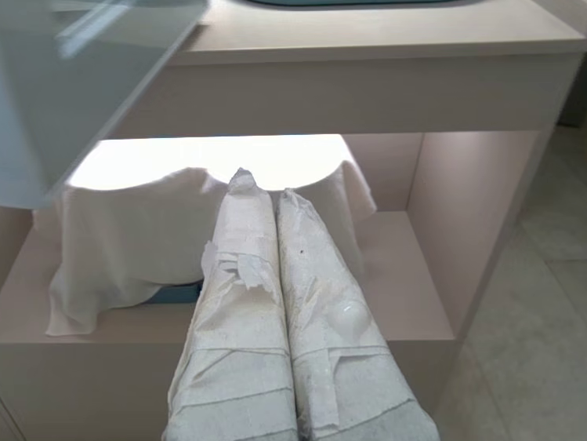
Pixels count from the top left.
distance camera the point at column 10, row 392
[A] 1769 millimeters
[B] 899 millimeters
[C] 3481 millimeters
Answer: B
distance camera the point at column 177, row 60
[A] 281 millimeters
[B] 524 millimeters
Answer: B
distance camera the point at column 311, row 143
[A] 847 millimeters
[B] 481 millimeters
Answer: A
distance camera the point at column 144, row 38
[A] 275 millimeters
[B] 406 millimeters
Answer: B
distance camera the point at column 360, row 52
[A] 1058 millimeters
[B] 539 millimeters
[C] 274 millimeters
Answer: B
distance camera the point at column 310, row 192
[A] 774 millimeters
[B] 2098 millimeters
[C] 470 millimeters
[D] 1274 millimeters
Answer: A
